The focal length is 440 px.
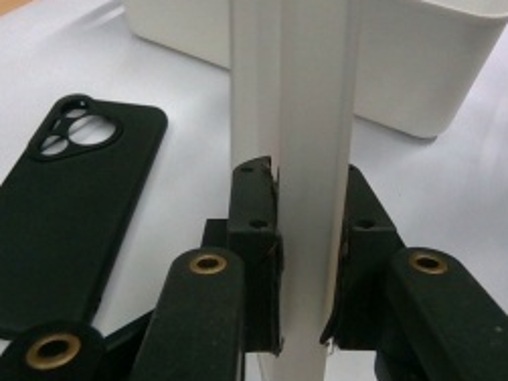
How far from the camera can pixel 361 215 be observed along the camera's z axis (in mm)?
84

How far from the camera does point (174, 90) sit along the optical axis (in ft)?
1.058

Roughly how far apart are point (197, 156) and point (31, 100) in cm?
13.2

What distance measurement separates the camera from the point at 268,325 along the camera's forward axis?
0.083 metres

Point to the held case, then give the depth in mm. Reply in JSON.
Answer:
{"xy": [312, 138], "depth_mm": 69}

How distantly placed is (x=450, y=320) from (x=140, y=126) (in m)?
0.247

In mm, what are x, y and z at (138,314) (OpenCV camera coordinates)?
(-55, 59, 209)

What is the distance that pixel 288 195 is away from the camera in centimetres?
7.5

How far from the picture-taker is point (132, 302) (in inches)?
8.36

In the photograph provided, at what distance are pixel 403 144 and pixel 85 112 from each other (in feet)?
0.694

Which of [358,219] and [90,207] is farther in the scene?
[90,207]

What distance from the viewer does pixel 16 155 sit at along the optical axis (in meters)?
0.272

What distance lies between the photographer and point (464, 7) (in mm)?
312

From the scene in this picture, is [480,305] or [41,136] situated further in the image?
[41,136]

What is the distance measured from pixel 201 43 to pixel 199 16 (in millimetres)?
21

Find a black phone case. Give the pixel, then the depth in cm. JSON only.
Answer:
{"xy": [45, 212], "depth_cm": 23.2}

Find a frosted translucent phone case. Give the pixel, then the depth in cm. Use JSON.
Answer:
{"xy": [298, 67], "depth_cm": 6.5}

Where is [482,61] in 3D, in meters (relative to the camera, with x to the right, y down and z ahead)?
(0.132, -0.074, 0.251)

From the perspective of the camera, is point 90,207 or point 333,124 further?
point 90,207

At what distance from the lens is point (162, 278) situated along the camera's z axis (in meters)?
0.221
